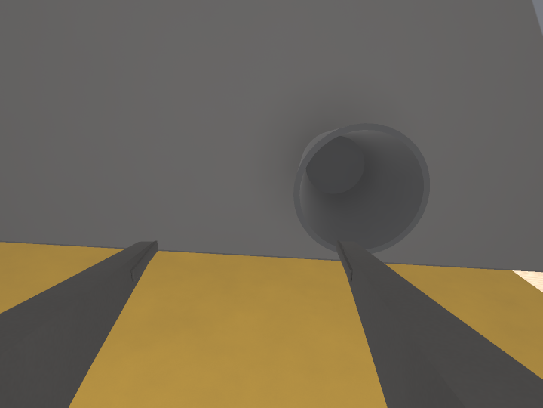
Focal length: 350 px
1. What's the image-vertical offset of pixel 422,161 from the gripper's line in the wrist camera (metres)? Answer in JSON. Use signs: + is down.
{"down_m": -0.024}
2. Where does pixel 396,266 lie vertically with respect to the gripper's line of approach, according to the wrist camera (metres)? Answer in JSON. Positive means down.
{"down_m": 0.150}
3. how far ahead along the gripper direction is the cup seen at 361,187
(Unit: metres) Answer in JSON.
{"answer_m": 0.106}
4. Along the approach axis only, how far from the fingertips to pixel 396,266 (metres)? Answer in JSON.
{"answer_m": 0.275}
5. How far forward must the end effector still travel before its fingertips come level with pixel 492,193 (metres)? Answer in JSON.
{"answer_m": 0.119}
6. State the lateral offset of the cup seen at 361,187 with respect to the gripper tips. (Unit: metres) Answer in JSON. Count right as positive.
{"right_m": 0.069}
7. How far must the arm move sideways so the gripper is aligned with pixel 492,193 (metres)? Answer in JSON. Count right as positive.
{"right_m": 0.166}
